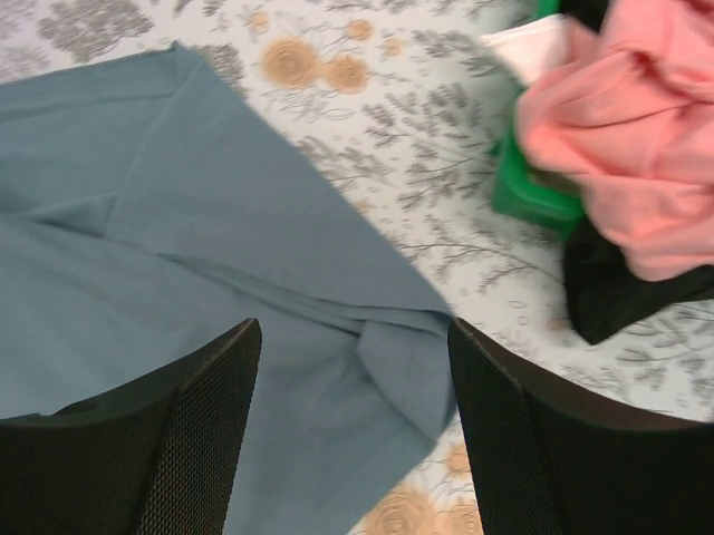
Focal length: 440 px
depth check: point (35, 404) beyond point (521, 453)? Yes
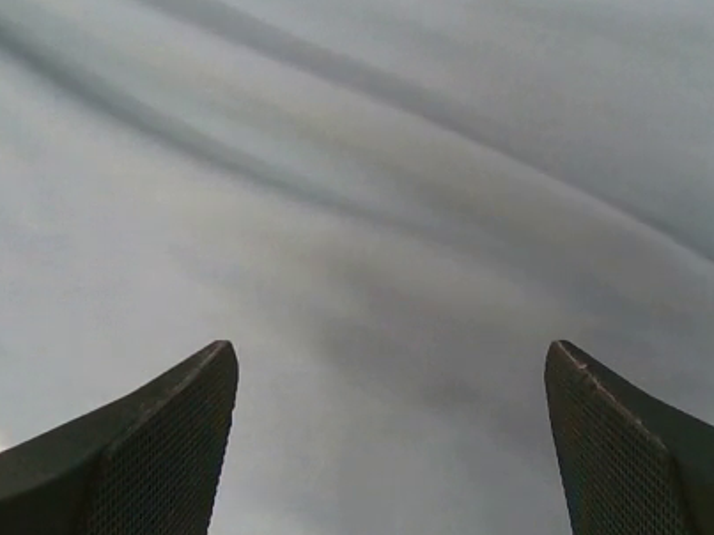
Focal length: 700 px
depth check: point (645, 209) beyond point (369, 124)? No
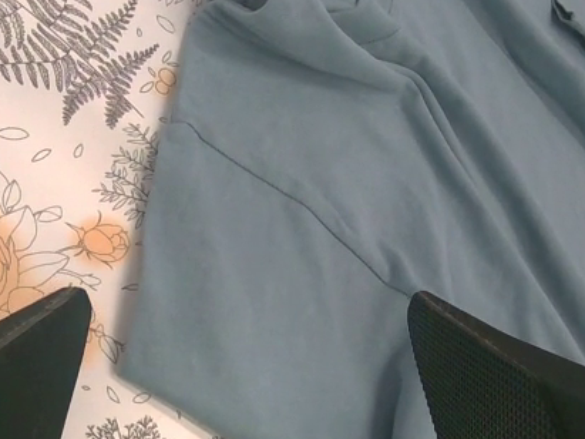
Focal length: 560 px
depth check: point (470, 318) beyond point (180, 394)? No
